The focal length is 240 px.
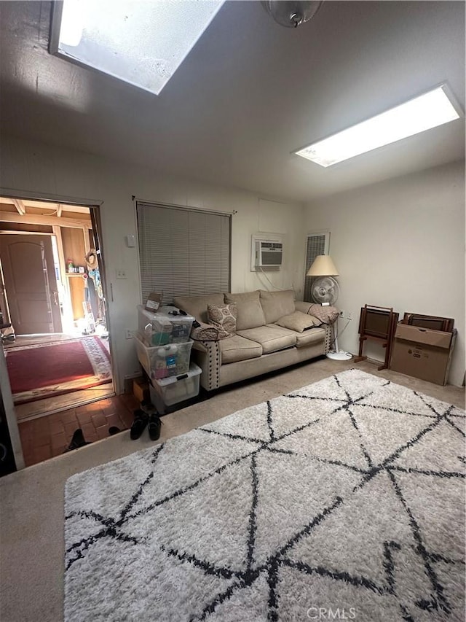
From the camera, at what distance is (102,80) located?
137cm

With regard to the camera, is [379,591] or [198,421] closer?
[379,591]

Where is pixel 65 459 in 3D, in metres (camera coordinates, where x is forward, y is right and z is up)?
(1.66, -1.16, -1.02)

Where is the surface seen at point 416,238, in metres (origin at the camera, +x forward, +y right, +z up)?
(2.88, 2.20, 0.87)

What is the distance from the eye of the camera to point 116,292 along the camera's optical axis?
2607 millimetres

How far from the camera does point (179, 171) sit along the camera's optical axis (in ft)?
9.02

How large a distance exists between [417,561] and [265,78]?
2.54 m

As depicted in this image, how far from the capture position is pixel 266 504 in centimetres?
133

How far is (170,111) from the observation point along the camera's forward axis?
166cm

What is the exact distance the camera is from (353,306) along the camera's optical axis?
363cm

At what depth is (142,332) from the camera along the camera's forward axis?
101 inches

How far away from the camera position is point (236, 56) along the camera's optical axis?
1225mm

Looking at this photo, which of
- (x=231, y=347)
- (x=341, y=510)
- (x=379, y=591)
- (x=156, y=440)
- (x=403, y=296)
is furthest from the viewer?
(x=403, y=296)

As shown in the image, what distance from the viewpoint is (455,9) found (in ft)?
3.33

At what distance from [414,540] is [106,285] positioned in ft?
9.71

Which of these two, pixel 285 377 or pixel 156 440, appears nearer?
pixel 156 440

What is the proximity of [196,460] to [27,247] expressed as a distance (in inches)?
219

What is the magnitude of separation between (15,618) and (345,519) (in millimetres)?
1445

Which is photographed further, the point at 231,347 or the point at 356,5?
the point at 231,347

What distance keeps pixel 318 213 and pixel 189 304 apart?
268 centimetres

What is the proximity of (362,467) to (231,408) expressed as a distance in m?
1.10

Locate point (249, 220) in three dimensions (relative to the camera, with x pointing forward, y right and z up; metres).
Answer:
(3.59, 0.24, 1.34)

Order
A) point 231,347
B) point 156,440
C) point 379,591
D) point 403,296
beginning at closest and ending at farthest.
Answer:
point 379,591, point 156,440, point 231,347, point 403,296
